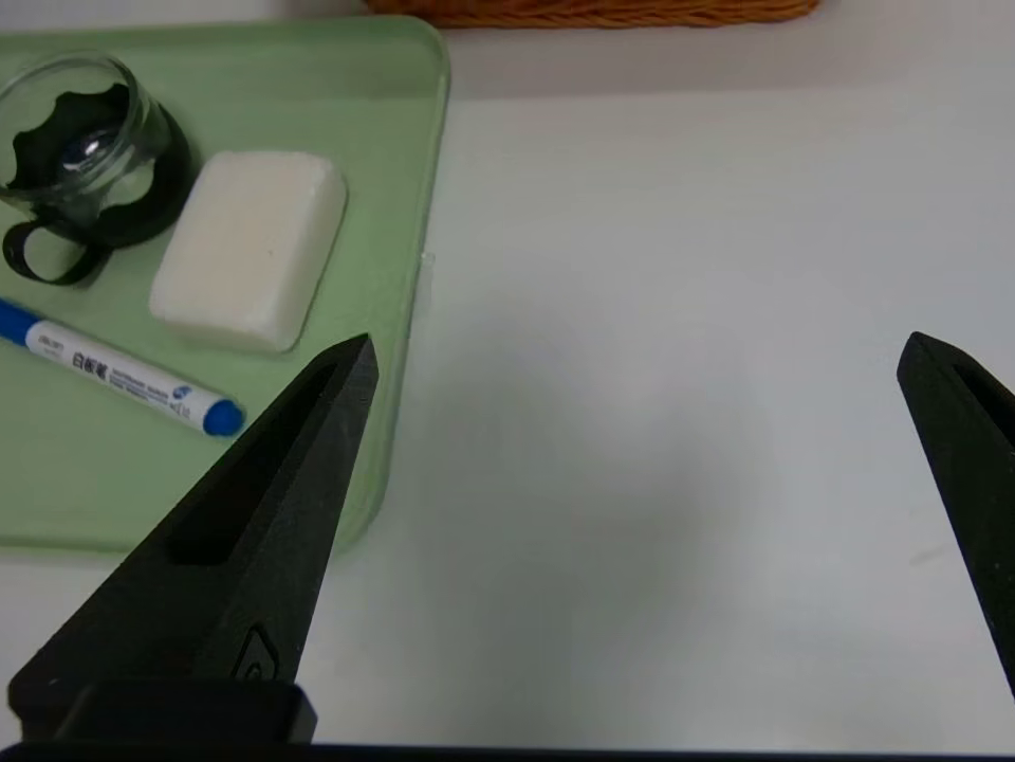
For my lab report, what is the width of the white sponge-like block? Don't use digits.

Six centimetres

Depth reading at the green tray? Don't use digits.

Twenty-nine centimetres

